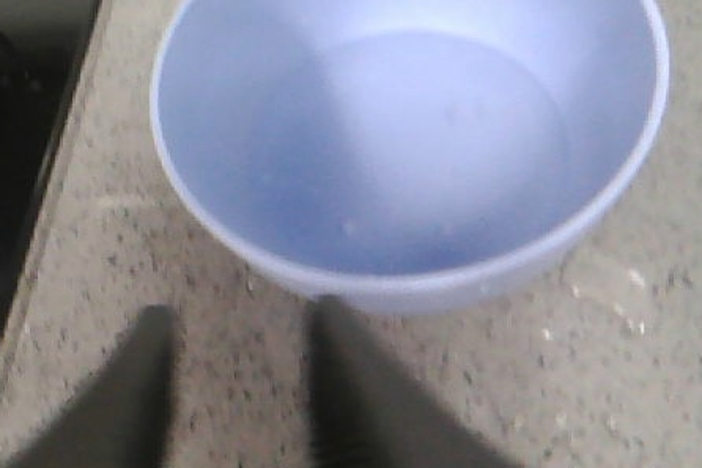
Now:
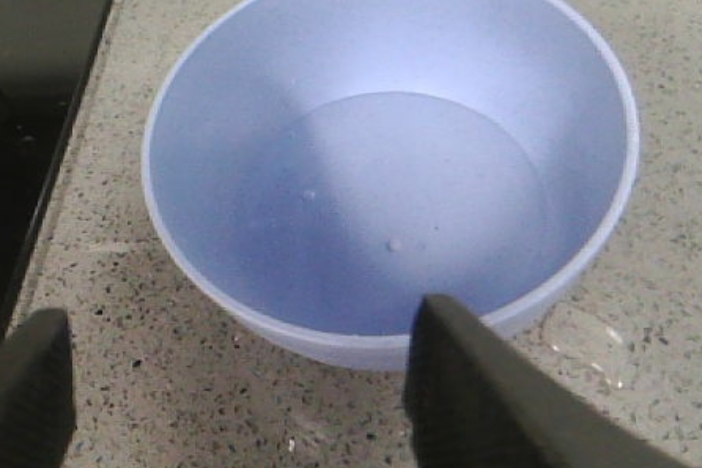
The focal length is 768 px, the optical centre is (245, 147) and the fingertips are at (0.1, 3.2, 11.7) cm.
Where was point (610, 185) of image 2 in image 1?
[635, 124]
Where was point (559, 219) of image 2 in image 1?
[580, 160]
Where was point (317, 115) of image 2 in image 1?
[329, 56]
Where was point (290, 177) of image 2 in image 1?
[302, 120]
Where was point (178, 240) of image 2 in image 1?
[190, 184]
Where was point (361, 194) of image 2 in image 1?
[374, 137]
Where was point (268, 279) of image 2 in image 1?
[280, 223]
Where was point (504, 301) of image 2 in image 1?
[523, 244]
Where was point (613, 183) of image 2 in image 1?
[638, 122]
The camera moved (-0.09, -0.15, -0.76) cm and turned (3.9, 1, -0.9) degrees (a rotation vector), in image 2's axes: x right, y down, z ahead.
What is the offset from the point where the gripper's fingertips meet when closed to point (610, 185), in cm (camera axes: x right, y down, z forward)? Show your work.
In image 1: (635, 124)
Lens distortion: small, but the parallax is too slight for a reliable depth
Depth by eye ≈ 21.5 cm
Right of the camera = (x − centre x) × depth / focal length = (610 − 245) × 21.5 / 768 = 10.2 cm
Down from the camera = (y − centre y) × depth / focal length = (185 − 147) × 21.5 / 768 = 1.1 cm
Offset = (right, down, depth) − fingertips = (10.2, 1.1, 21.5) − (0.1, 3.2, 11.7) = (10.1, -2.1, 9.8) cm
Between the fingers? no
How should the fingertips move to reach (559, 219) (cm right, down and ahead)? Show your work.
In image 1: (580, 160)
Lens distortion: small
Corrected for the turn = (580, 160) rotated by (-3.9, -1, 0.9) degrees = (565, 217)
Parallax in x = 565 − 559 = 6 px, too small to triangulate
Depth by eye ≈ 25.5 cm
Right of the camera = (x − centre x) × depth / focal length = (559 − 245) × 25.5 / 768 = 10.4 cm
Down from the camera = (y − centre y) × depth / focal length = (219 − 147) × 25.5 / 768 = 2.4 cm
Offset = (right, down, depth) − fingertips = (10.4, 2.4, 25.5) − (0.1, 3.2, 11.7) = (10.3, -0.8, 13.8) cm
Between the fingers? no
